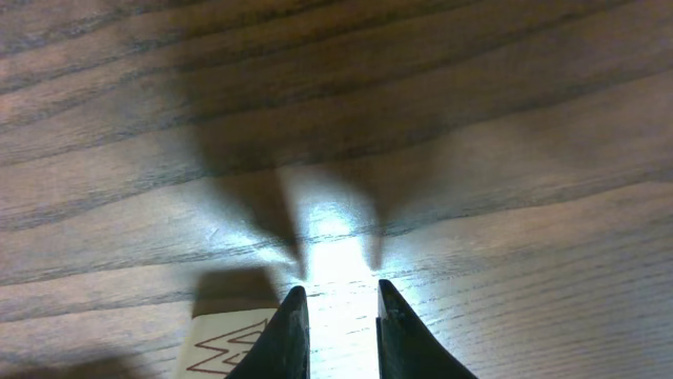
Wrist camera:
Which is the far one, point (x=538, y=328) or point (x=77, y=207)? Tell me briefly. Looks like point (x=538, y=328).
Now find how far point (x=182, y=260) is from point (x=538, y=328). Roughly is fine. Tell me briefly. ~12 cm
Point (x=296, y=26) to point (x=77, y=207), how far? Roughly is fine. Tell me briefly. I get 7 cm.
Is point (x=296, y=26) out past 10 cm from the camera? no
